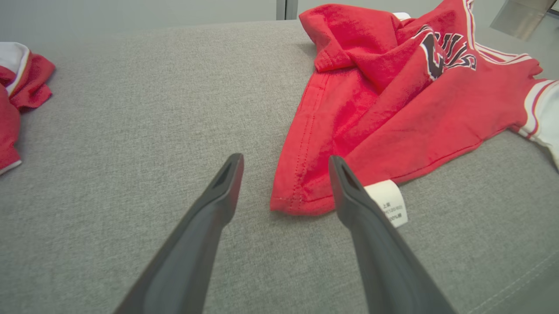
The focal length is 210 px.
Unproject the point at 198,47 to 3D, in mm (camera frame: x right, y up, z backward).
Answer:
(-107, 137, -278)

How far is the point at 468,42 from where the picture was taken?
0.260 metres

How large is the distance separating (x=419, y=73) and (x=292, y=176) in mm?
155

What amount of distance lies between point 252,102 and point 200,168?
8.3 cm

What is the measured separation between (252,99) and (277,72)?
0.055 metres

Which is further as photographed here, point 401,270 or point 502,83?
point 502,83

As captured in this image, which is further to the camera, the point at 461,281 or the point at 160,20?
the point at 160,20

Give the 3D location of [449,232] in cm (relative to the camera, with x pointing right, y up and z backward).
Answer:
(12.4, -5.9, -15.1)

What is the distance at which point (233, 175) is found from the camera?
0.088m

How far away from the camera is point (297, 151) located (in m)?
0.147

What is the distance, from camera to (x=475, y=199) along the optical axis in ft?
0.542

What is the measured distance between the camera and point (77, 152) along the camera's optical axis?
0.527ft

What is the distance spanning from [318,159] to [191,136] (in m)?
0.106

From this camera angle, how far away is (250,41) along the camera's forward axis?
299mm

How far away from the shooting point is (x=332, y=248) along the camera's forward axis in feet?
0.448

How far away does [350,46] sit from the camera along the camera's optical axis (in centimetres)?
25.2

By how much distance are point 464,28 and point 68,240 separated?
1.501 feet

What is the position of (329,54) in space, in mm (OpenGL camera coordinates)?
(56, 106, -233)

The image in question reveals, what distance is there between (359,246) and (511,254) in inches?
6.93

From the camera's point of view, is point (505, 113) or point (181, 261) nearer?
point (181, 261)

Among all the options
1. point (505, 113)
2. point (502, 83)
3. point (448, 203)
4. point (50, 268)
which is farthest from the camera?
point (502, 83)

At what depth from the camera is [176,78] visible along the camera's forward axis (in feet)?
0.746

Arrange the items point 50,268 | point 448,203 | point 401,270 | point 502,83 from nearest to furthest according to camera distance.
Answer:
point 401,270
point 50,268
point 448,203
point 502,83
